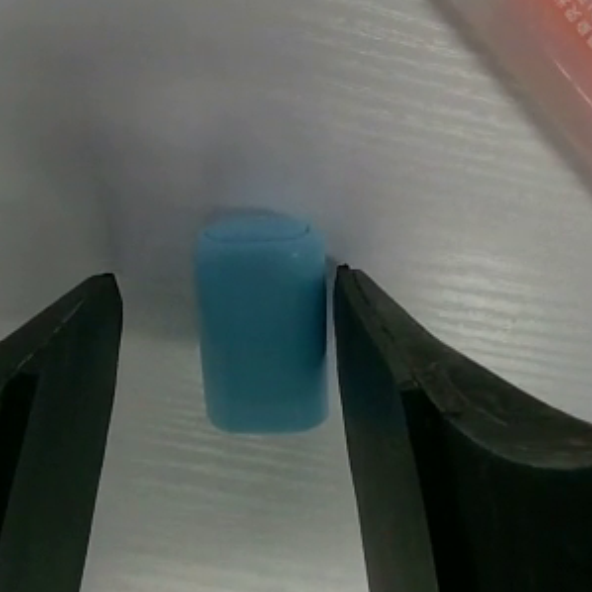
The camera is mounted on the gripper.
**Question:** How long is the blue highlighter? Answer in a sentence.
**Answer:** Along its longest axis, the blue highlighter measures 1.7 inches.

**Question:** Edge to edge, how wide is the blue highlighter? Answer in a sentence.
**Answer:** The blue highlighter measures 0.9 inches across.

**Question:** Checking: how far is the blue highlighter from my camera right now? Answer in a sentence.
**Answer:** From the lens, the blue highlighter is about 5.5 inches away.

